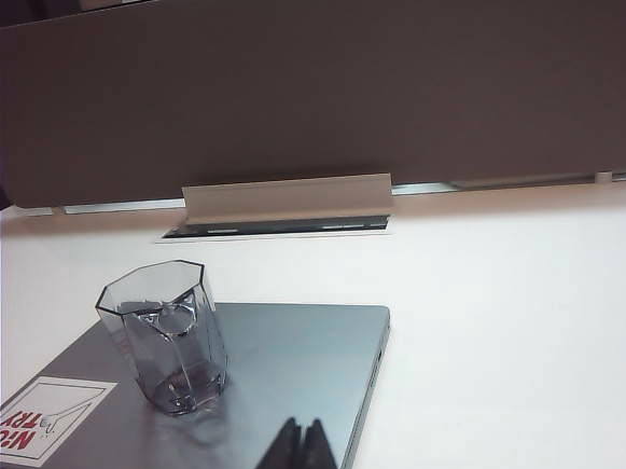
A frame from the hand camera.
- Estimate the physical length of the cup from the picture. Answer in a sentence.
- It measures roughly 122 millimeters.
